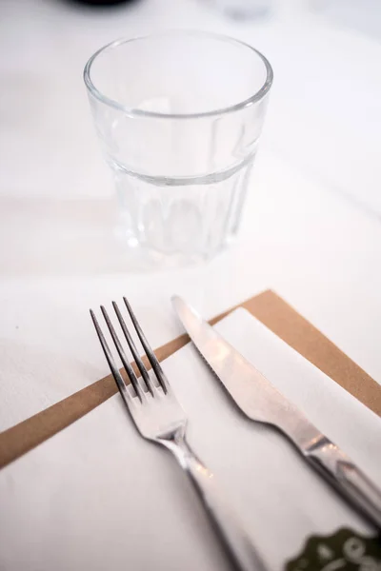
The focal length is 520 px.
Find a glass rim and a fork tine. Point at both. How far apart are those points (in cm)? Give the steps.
Glass rim: pixel (178, 115), depth ≈ 21.0 cm
Fork tine: pixel (148, 349), depth ≈ 21.0 cm
Gap in the image plane ≈ 9.5 cm
Depth gap = 21.0 − 21.0 = 0.0 cm
Total distance = √(gap in the image plane² + depth gap²) = √(9.5² + 0.0²) = 9.5 cm
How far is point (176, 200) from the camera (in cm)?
27.2
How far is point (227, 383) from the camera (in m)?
0.202
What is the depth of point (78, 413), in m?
0.201
